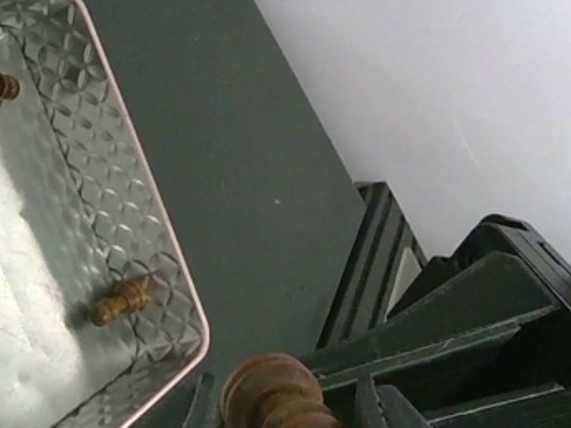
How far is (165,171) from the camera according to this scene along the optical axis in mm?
366

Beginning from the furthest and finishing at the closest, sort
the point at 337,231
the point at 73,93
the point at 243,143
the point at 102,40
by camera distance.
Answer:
the point at 337,231, the point at 243,143, the point at 102,40, the point at 73,93

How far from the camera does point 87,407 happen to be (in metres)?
0.279

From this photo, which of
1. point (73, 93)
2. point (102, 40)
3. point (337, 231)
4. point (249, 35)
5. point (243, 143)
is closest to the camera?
point (73, 93)

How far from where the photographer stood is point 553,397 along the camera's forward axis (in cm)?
12.0

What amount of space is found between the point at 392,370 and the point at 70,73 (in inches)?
8.64

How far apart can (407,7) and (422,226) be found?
227 mm

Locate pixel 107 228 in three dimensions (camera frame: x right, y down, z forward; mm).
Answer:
(-83, 6, 304)

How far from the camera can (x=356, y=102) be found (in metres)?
0.591

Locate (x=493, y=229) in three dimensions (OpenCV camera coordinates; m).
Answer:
(0.053, 0.004, 0.166)

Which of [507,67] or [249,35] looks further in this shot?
[507,67]

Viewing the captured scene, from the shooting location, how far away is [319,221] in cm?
50.4

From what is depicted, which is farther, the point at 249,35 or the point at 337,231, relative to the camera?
the point at 337,231

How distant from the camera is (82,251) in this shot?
301 millimetres

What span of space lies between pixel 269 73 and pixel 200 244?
172mm

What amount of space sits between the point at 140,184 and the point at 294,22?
32.1 cm

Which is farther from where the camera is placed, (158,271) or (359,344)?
(158,271)

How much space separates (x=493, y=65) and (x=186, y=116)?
0.907 feet

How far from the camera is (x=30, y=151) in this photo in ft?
0.947

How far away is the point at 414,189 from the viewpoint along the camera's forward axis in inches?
24.88

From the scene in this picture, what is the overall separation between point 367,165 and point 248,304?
0.269 meters

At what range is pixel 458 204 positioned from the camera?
24.61 inches

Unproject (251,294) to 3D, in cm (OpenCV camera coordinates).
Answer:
(-2.1, 5.0, 40.8)
